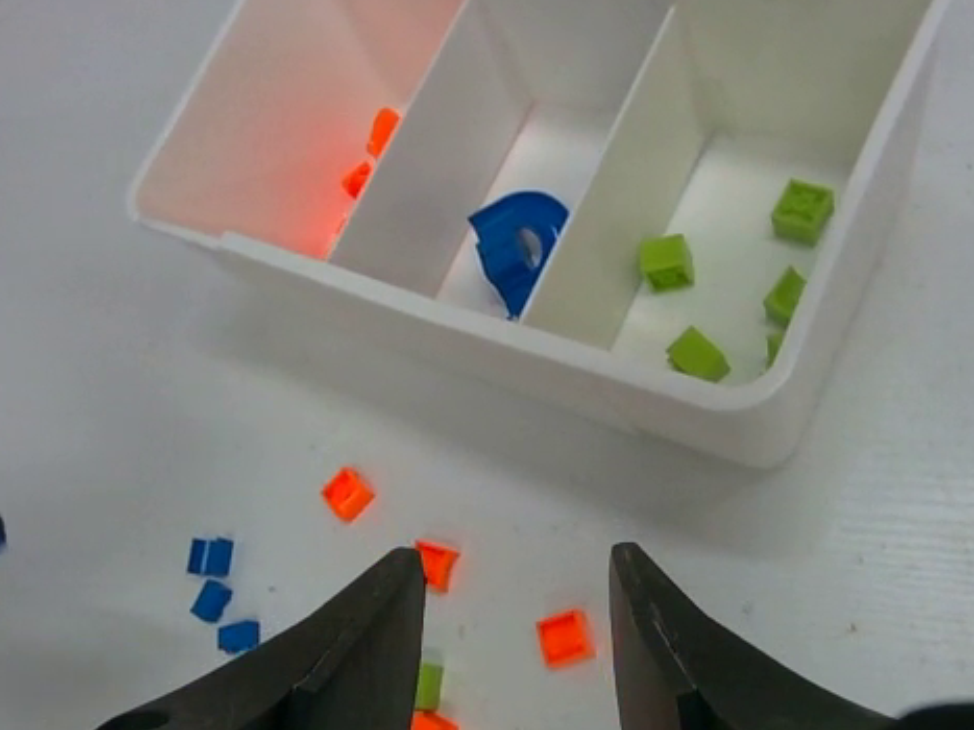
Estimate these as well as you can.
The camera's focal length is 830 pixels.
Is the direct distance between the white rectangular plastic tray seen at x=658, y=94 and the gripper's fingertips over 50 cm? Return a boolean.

False

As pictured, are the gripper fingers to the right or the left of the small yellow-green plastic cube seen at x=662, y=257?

left

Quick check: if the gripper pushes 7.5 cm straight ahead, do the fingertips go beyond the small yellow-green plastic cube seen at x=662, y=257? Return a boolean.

False

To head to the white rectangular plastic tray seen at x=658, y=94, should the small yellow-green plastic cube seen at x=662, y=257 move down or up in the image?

up

